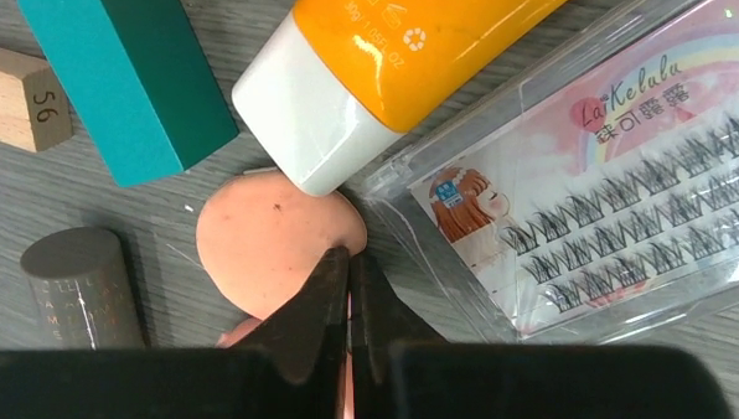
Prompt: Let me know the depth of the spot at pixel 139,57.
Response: 118 millimetres.

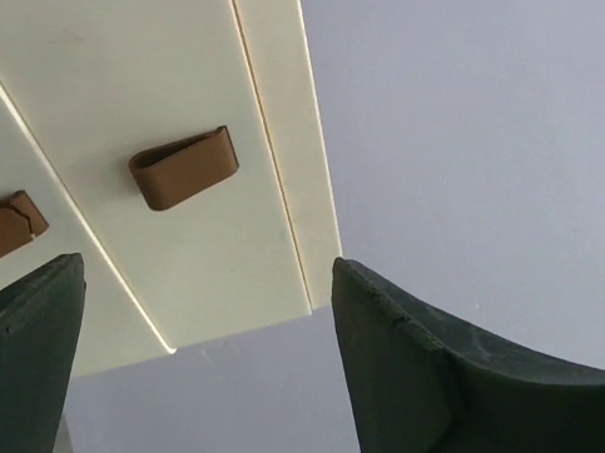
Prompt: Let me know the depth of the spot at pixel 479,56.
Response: 532 millimetres.

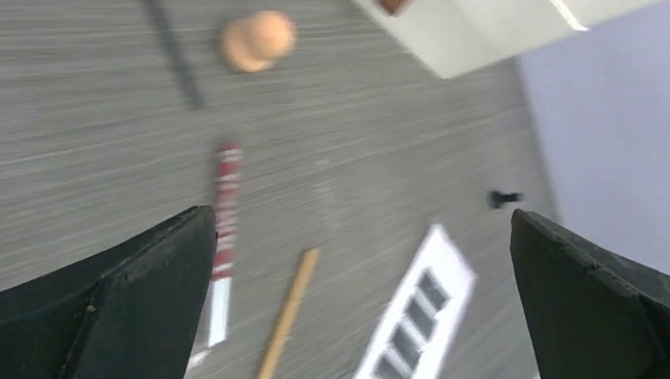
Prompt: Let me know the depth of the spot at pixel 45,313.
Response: 77 millimetres.

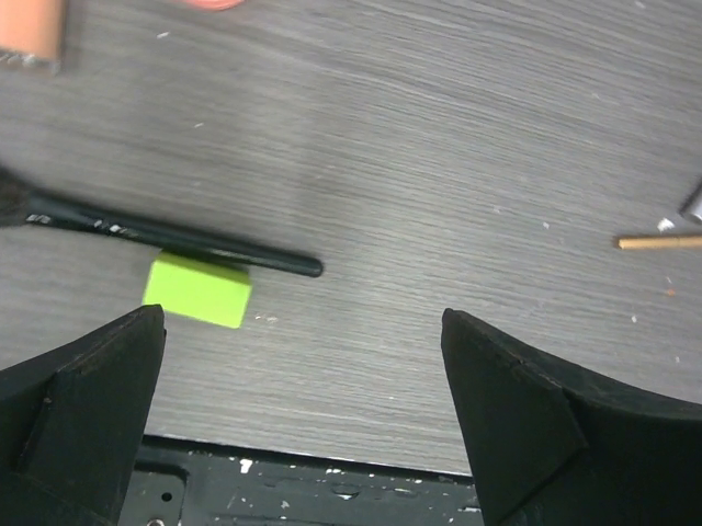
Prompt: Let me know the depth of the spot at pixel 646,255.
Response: 318 millimetres.

